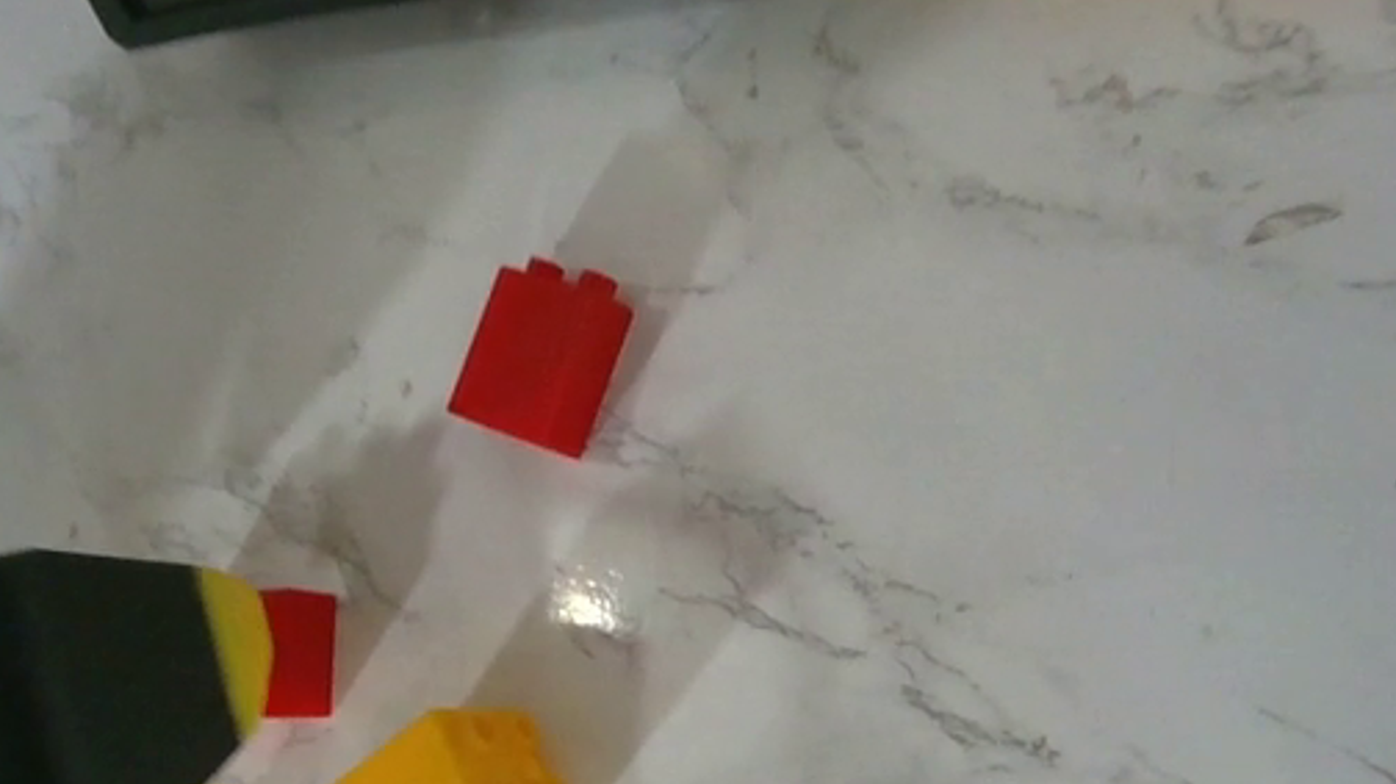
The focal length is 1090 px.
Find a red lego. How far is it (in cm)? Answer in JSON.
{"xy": [549, 342], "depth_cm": 25.2}
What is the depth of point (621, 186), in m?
0.271
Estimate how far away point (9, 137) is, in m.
0.415
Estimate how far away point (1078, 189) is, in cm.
21.7
